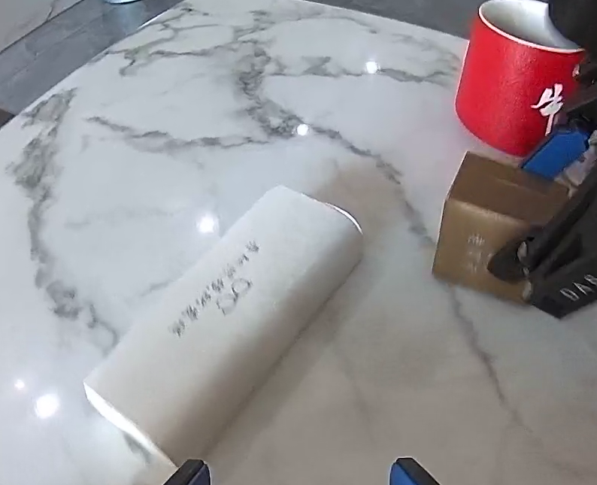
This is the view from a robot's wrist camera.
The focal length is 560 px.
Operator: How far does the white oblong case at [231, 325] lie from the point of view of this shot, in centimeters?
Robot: 25 cm
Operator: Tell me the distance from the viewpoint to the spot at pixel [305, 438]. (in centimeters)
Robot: 24 cm
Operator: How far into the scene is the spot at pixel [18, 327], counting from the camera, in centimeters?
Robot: 29 cm
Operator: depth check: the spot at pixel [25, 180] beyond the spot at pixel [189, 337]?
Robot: Yes
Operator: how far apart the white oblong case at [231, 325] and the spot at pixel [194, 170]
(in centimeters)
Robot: 15 cm
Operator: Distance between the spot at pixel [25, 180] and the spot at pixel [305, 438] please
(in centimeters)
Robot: 28 cm
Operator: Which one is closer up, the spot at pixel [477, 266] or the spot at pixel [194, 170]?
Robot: The spot at pixel [477, 266]
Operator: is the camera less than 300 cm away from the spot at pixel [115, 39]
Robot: Yes
